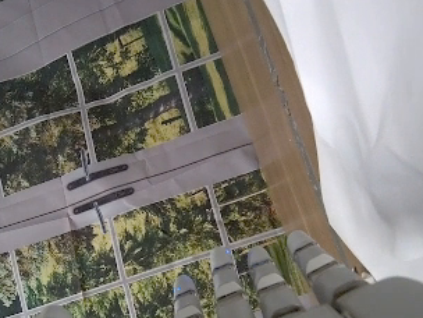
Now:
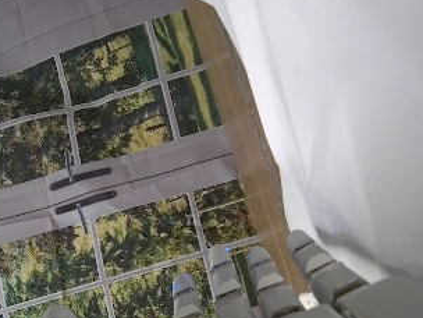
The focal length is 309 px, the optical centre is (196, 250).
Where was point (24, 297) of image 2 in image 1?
[44, 300]
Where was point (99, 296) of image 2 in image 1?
[120, 296]
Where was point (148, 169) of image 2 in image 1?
[165, 163]
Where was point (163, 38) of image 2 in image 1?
[176, 27]
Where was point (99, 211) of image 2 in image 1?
[117, 209]
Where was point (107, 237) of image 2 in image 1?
[126, 236]
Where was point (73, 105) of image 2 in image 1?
[87, 102]
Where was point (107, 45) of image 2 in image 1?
[120, 39]
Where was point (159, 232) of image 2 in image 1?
[179, 228]
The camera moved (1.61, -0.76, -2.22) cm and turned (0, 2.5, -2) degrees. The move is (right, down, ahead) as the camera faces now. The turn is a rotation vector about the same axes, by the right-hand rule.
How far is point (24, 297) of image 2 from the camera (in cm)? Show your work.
Same point in image 1: (44, 300)
Lens distortion: small
Without the rotation = (44, 300) rotated by (0, -2.5, 2) degrees = (25, 295)
Disparity in y = 295 - 297 = -2 px, too small to triangulate
Estimated depth ≈ 59.7 cm
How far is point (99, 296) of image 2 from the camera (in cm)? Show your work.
Same point in image 1: (120, 296)
Lens distortion: small
Without the rotation = (120, 296) rotated by (0, -2.5, 2) degrees = (104, 294)
Disparity in x = 104 - 99 = 5 px, too small to triangulate
Estimated depth ≈ 59.4 cm
